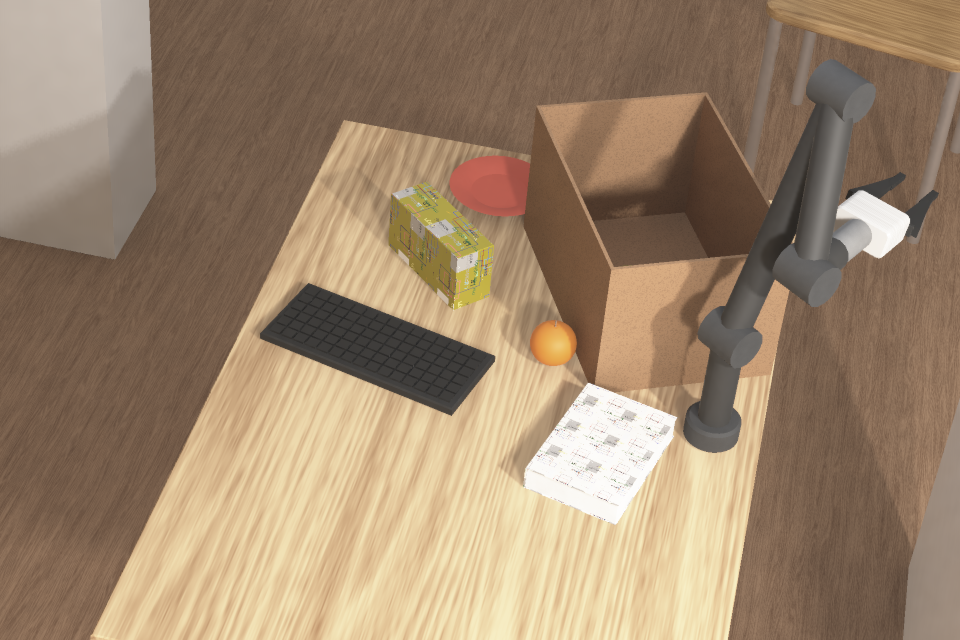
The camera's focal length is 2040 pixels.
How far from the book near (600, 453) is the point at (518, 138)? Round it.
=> Approx. 6 feet
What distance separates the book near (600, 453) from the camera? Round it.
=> Approx. 9 feet
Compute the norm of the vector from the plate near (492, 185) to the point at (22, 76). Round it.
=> Approx. 4 feet
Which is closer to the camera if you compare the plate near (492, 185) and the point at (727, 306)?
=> The point at (727, 306)
